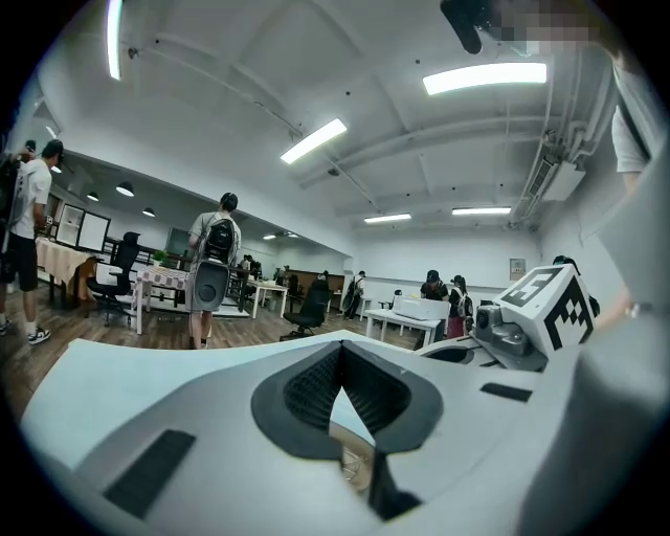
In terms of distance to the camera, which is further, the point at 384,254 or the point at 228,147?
the point at 384,254

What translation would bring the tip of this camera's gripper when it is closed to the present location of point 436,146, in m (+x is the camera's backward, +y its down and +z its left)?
(-1.767, -1.930, -1.535)

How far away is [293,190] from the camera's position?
3.648m

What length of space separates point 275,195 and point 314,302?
102.34 inches

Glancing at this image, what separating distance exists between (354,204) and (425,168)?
7.492 feet

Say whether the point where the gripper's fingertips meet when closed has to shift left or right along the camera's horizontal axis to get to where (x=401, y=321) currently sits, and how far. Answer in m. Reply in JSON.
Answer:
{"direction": "right", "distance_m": 0.734}

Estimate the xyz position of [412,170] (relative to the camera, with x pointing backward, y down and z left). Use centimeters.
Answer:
(-270.9, -192.3, -151.7)

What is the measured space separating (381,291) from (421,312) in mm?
3260

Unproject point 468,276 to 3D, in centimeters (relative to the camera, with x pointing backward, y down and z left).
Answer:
(-344.6, 29.4, -344.2)

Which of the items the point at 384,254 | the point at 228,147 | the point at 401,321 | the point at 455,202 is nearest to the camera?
the point at 401,321

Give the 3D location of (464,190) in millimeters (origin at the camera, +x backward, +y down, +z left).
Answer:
(-2696, -1653, -2763)

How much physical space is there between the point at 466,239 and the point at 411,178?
2293 millimetres

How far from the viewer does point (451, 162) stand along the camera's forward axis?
86.91 inches

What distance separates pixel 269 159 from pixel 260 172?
1.328 ft

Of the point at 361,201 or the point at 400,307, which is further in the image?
the point at 361,201

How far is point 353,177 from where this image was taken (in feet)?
10.924

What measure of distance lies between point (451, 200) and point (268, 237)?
554.8 centimetres

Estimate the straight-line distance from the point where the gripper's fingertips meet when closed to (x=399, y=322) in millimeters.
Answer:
1859

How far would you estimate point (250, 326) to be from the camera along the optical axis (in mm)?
2518

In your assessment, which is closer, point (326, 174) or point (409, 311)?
point (409, 311)

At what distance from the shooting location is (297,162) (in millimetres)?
3123

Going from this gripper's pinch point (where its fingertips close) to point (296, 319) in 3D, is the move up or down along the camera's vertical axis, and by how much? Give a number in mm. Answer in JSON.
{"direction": "down", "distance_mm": 707}

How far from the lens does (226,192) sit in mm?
2511

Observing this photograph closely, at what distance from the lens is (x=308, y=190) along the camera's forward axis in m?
3.974

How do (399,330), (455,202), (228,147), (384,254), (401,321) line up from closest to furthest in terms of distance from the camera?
(401,321)
(228,147)
(455,202)
(399,330)
(384,254)

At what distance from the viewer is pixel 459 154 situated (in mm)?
1981

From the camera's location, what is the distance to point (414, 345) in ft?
8.996
